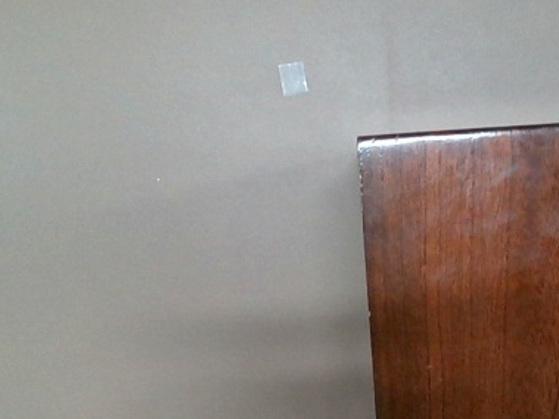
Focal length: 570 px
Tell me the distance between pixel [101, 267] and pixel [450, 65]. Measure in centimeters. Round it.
about 40 centimeters
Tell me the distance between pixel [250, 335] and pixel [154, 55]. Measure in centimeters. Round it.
about 29 centimeters
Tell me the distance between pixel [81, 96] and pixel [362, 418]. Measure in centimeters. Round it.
about 43 centimeters
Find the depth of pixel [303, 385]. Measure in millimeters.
about 586 millimeters
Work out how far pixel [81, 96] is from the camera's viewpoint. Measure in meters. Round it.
about 0.60 meters
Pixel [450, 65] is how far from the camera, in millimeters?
about 549 millimeters
